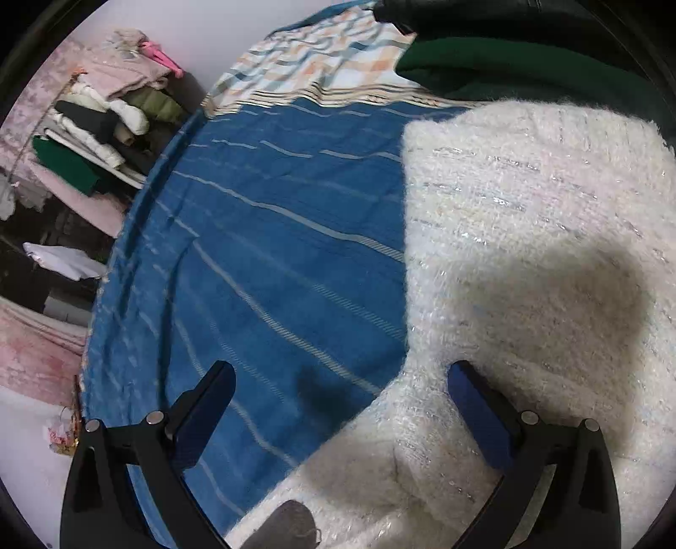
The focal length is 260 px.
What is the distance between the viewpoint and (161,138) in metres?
1.01

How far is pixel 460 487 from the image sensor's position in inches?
2.76

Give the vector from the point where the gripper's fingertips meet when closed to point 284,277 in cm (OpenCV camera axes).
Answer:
(-3.1, -3.9, 1.8)

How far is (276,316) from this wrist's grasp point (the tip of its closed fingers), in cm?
4.0

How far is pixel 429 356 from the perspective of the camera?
0.329 feet

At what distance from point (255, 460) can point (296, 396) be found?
0.157 ft

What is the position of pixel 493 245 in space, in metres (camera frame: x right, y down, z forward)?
(0.065, -0.017, 0.094)

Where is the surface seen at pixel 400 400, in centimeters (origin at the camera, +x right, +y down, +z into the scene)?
(2.5, 4.6, 9.5)

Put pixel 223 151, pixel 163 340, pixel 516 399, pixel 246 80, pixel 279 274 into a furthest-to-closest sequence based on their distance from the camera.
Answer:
pixel 246 80
pixel 223 151
pixel 163 340
pixel 279 274
pixel 516 399

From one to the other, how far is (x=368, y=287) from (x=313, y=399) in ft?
0.20

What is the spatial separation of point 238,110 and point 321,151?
29.3 cm

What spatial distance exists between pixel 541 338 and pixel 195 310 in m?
0.22

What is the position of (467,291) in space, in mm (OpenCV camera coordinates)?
(53, 2, 97)

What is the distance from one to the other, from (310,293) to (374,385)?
57 mm

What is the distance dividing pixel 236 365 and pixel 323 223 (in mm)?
99

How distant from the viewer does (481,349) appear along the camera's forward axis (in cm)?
9.1

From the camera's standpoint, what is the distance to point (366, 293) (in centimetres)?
12.0

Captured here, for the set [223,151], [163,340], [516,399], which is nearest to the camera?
[516,399]

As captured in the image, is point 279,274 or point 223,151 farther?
point 223,151

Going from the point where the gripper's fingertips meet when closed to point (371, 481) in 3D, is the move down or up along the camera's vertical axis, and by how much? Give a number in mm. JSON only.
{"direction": "down", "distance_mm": 47}

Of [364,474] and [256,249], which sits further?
[256,249]

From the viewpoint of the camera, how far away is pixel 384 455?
88 millimetres

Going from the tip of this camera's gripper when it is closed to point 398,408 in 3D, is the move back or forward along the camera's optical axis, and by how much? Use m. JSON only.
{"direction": "back", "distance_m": 0.037}

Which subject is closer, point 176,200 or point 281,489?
point 281,489

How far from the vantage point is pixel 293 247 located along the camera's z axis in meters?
0.15

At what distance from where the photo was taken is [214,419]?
79 millimetres

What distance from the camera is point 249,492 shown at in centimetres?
10.5
